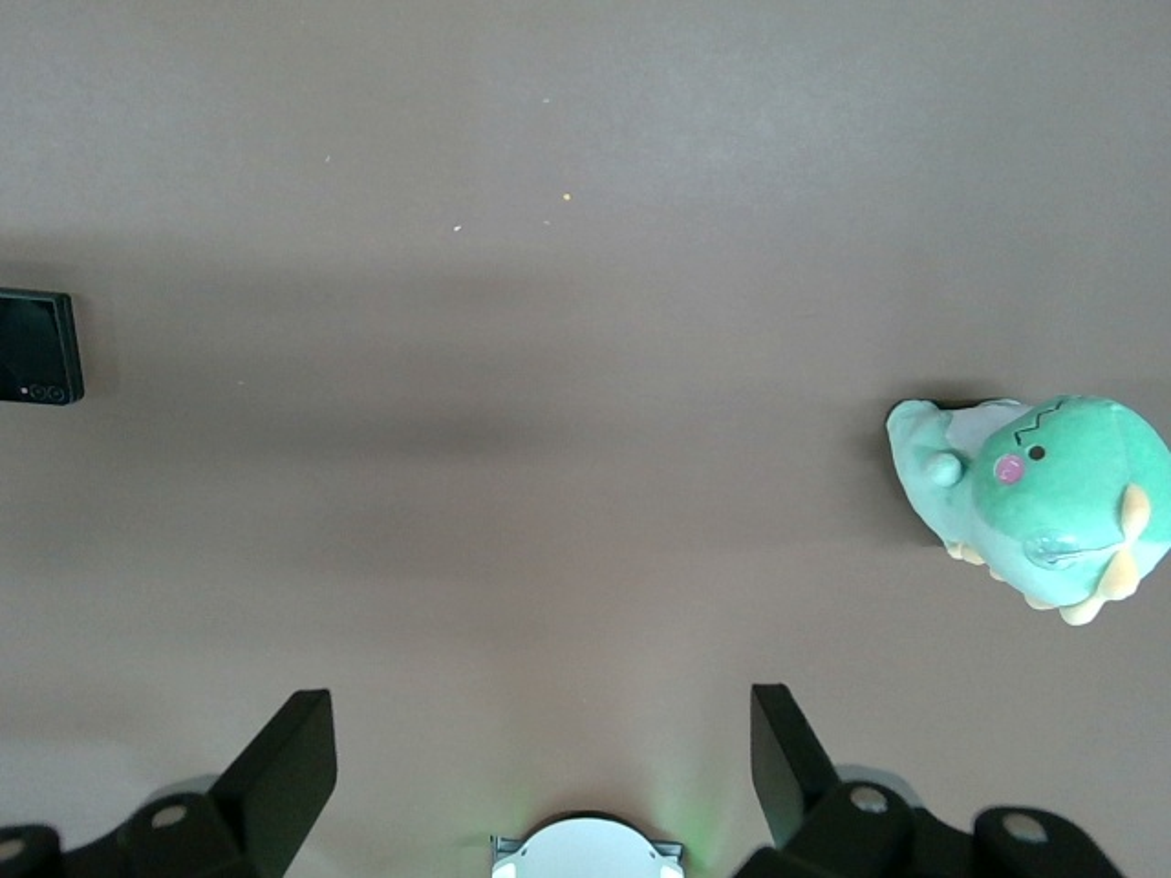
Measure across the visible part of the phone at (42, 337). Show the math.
Physical span ≈ 8.4 cm
Endpoints: (42, 291), (42, 403)
Apparent span = 403 − 291 = 112 px
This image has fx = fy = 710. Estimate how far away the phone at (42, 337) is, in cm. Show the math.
Distance = focal length × physical span ÷ apparent span = 710 × 8.4 ÷ 112 = 53.2 cm
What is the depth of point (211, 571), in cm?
59.3
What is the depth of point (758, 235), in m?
0.499
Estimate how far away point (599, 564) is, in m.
0.587
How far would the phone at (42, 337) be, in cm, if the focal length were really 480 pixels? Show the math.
Distance = focal length × physical span ÷ apparent span = 480 × 8.4 ÷ 112 = 36.0 cm
